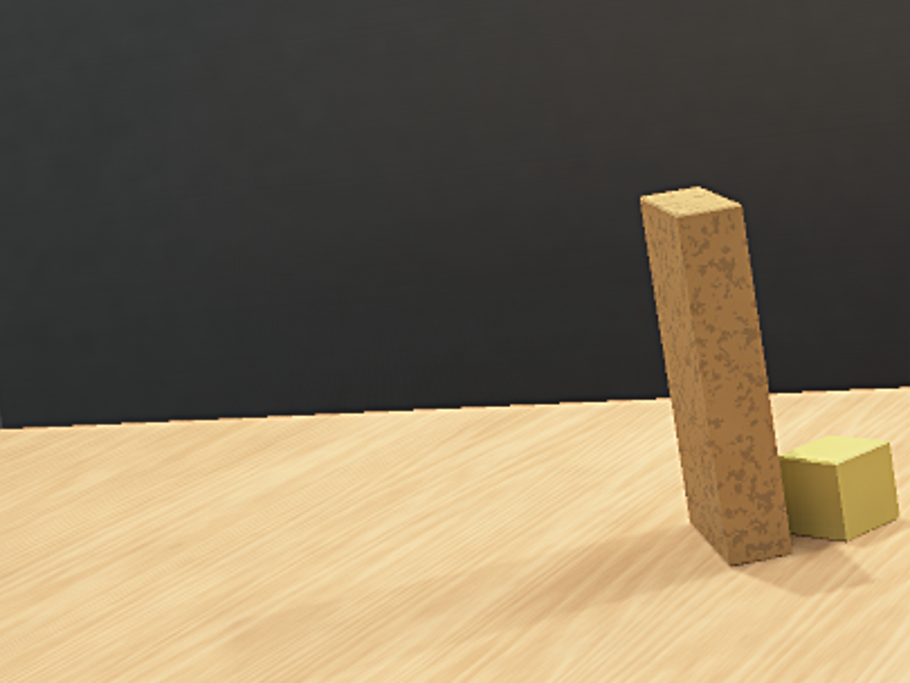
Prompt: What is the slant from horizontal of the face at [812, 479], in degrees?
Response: Approx. 90 degrees.

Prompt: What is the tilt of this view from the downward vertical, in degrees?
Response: Approx. 80 degrees.

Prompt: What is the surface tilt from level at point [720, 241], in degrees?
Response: Approx. 90 degrees.

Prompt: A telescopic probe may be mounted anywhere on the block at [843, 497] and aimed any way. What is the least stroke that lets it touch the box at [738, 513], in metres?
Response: Approx. 0.004 metres.

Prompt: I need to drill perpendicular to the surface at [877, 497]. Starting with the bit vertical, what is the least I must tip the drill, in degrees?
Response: Approx. 90 degrees.

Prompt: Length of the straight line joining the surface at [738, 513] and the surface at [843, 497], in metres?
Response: Approx. 0.039 metres.

